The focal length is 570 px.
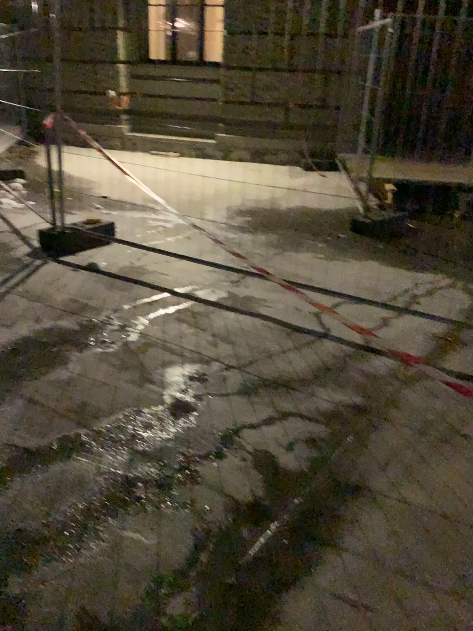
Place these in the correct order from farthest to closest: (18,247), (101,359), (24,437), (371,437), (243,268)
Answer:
(18,247) → (243,268) → (101,359) → (371,437) → (24,437)

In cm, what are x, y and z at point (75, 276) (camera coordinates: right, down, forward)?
(-115, -27, 403)

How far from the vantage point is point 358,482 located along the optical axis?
84.0 inches

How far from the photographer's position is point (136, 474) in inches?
82.8

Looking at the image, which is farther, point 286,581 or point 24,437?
point 24,437

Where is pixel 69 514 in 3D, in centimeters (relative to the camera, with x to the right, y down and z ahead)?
(-55, 65, 189)

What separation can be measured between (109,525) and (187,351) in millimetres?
1308

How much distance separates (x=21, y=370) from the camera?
9.05ft

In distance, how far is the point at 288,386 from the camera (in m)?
2.78

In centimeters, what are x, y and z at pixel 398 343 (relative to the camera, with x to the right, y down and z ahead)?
(94, 16, 331)

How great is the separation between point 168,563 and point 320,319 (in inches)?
82.5

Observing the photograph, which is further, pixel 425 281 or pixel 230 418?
pixel 425 281

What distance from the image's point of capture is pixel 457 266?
4.85 metres

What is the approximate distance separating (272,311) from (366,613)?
219cm

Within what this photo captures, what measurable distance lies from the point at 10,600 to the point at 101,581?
0.25 meters

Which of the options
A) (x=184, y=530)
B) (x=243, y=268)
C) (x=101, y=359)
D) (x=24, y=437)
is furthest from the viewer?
(x=243, y=268)

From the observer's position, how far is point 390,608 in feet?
5.35

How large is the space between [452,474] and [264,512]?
0.77 metres

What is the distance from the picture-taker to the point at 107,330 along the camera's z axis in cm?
325

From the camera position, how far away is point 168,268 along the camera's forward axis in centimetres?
423

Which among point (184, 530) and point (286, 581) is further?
point (184, 530)

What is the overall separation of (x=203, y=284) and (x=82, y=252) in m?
1.16

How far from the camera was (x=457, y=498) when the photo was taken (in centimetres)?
208
